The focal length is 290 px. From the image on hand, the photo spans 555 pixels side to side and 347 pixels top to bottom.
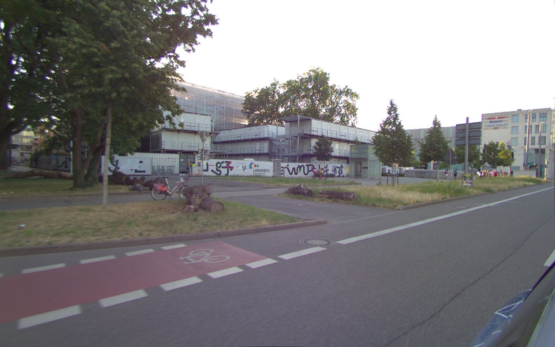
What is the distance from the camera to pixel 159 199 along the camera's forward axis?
11.8m

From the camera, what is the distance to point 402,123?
20.9 m

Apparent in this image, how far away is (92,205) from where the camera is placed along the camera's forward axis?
386 inches

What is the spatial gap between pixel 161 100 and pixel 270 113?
5738cm

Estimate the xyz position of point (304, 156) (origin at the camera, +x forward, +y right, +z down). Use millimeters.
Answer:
(45593, 4847, -2155)

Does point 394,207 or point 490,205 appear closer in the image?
point 394,207

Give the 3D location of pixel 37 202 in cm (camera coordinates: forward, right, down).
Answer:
(1061, -875, 114)

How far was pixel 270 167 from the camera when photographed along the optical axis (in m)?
38.8

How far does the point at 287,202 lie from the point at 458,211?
6.58 m

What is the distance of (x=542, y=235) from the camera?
6788 mm

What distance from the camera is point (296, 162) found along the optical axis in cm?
4156

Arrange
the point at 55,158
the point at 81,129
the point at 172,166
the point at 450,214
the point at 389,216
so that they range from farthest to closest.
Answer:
the point at 55,158, the point at 172,166, the point at 81,129, the point at 450,214, the point at 389,216

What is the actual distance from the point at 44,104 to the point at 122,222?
34.5 ft

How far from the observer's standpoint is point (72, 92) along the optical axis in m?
8.43

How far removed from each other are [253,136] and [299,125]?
1429cm

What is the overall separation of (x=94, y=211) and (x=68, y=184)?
11.3 m

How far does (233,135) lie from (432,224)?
57354 mm

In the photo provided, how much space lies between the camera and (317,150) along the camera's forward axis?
4083 centimetres

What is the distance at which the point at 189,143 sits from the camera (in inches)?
1656

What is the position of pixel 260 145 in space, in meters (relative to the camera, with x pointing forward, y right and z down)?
(56.50, -2.74, -4.78)

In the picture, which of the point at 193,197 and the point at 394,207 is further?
the point at 394,207

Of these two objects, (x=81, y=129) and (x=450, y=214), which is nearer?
(x=450, y=214)

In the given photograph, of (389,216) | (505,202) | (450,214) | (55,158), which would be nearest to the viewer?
(389,216)
